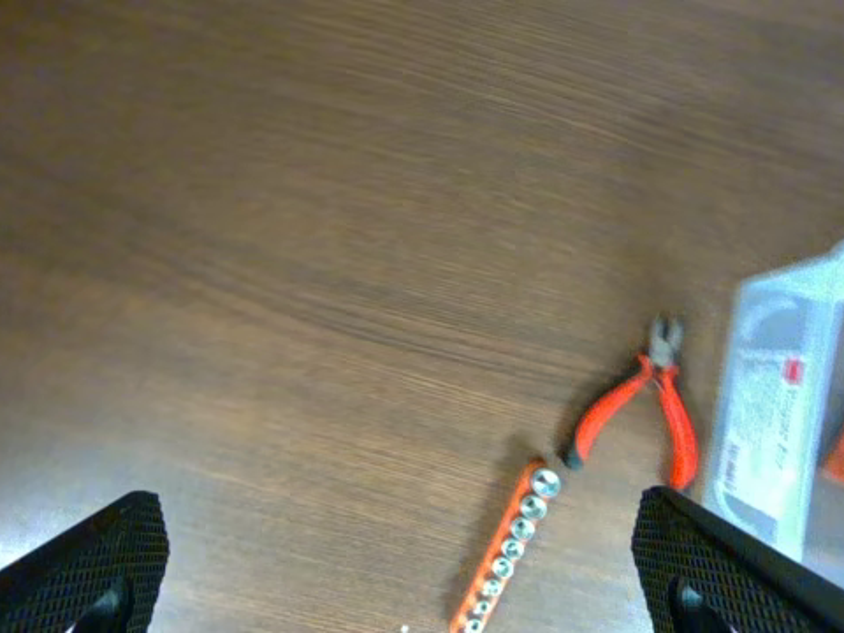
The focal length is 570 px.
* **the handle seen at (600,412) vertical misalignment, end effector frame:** 13.4 cm down
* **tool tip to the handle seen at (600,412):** 28.2 cm
